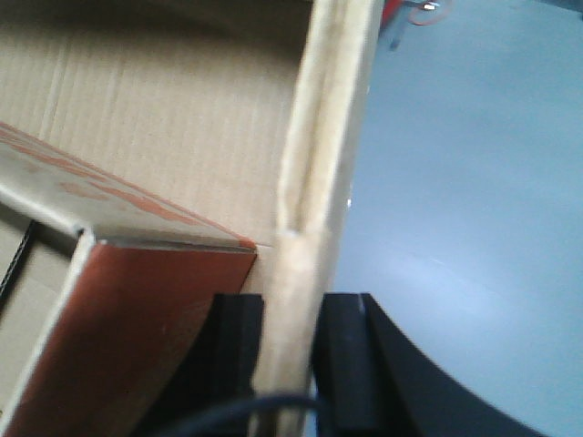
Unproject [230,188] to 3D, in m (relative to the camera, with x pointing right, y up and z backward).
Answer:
(-0.035, 0.009, -0.254)

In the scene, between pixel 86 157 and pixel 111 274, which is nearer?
pixel 111 274

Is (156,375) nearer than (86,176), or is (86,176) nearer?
(156,375)

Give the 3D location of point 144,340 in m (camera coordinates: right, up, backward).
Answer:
(-0.048, -0.045, -0.149)

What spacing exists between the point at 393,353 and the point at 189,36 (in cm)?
23.3

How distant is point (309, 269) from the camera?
0.09m

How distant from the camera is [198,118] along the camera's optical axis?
10.35 inches

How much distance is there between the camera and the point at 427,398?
70 millimetres

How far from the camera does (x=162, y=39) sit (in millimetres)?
267

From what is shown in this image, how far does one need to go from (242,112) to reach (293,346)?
0.604 feet

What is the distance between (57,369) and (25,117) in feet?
0.73

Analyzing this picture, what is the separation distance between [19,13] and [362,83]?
27.7 centimetres

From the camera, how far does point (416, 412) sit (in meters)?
0.07

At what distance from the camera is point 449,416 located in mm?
65

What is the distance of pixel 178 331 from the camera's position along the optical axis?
0.558 ft

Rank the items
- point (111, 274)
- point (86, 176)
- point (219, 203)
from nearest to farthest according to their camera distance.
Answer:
point (111, 274) < point (86, 176) < point (219, 203)

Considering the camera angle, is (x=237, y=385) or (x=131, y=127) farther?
(x=131, y=127)

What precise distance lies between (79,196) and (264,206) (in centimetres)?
11.3

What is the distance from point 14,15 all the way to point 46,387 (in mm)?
272

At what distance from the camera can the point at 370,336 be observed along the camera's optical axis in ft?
0.31

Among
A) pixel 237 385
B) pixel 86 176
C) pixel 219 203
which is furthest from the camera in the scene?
pixel 219 203

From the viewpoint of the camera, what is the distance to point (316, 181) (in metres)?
0.10

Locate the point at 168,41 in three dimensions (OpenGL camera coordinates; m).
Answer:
(-0.072, 0.096, -0.266)
